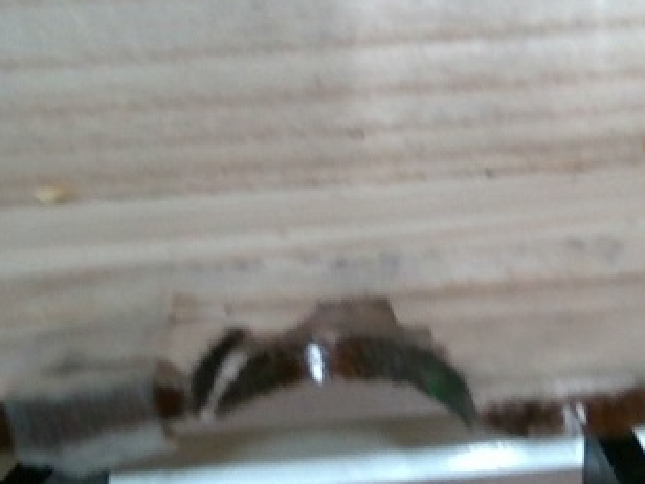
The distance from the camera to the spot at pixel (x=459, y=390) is 12.2 centimetres.
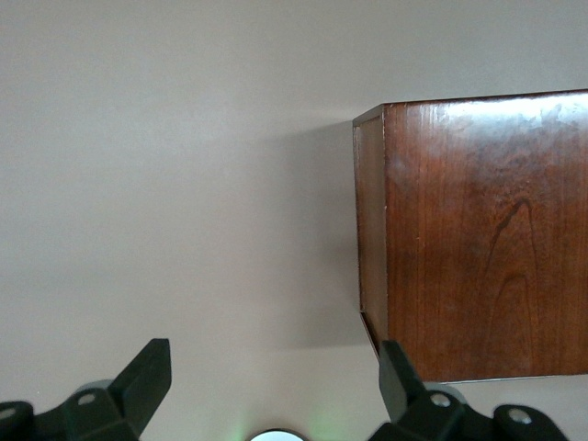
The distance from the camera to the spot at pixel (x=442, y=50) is 56.7 centimetres.
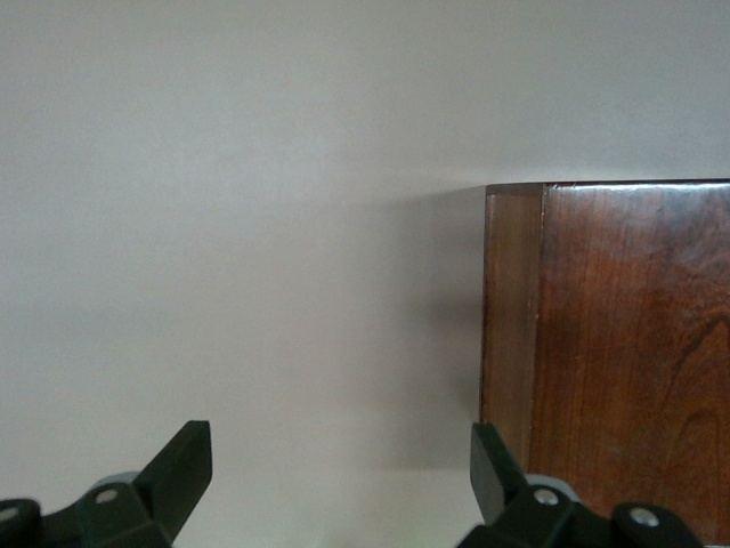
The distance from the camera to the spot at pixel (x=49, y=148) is 57.9 centimetres.
